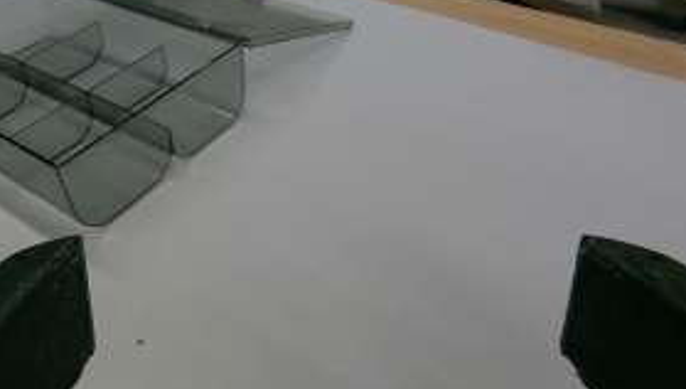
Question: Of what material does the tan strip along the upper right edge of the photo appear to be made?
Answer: It appears to be made of wood.

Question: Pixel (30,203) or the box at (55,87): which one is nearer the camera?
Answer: Pixel (30,203).

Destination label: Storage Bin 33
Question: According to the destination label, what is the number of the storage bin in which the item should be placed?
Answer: The item should be placed in storage bin 33.

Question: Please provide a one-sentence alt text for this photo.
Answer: An open, see-through divided container rests on a white surface, with two dark gripper fingers visible in the lower corners.

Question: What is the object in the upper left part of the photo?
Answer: A transparent compartmented box

